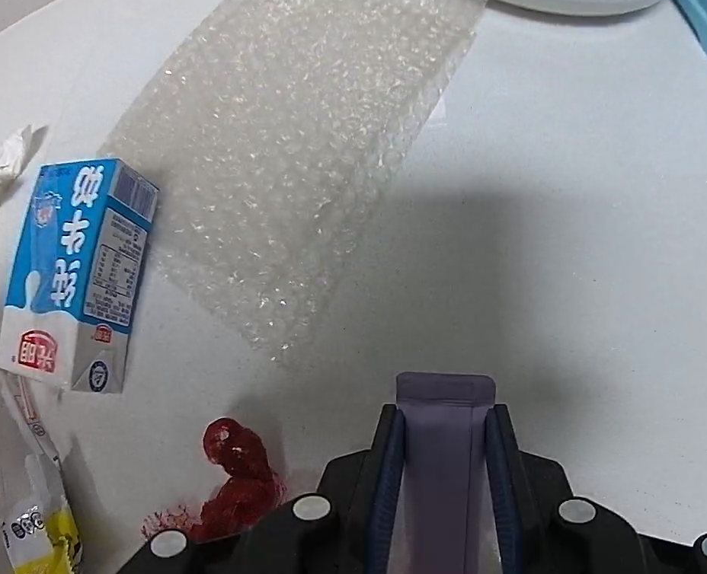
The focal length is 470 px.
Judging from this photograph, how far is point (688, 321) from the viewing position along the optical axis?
6.98 inches

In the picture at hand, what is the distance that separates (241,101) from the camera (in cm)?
25.1

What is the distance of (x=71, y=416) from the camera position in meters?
0.215

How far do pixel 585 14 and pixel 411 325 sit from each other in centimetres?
21.5

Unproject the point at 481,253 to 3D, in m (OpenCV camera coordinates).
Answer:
(0.056, -0.015, 0.204)

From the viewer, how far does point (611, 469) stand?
0.165 metres

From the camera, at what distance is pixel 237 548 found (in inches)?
2.86

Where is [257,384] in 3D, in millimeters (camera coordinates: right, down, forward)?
(-43, 42, 203)

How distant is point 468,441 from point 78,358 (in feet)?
0.550

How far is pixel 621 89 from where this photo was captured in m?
0.221

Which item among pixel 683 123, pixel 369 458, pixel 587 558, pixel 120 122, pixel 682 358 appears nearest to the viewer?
pixel 587 558

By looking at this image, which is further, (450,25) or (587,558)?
(450,25)

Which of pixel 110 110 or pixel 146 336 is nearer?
pixel 146 336

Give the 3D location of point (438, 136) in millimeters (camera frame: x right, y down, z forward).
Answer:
(41, -76, 226)

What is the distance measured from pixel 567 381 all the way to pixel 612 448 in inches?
1.41

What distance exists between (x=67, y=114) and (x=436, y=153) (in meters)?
0.274

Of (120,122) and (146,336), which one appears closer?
(146,336)

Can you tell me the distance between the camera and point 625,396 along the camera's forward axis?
174 millimetres

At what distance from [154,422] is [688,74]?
0.363m

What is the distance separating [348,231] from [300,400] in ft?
0.258

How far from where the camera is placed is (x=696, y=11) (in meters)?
0.216

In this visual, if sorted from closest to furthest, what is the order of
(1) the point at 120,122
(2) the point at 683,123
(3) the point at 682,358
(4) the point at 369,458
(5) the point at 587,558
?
(5) the point at 587,558
(4) the point at 369,458
(3) the point at 682,358
(2) the point at 683,123
(1) the point at 120,122

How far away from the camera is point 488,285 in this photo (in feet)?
0.652
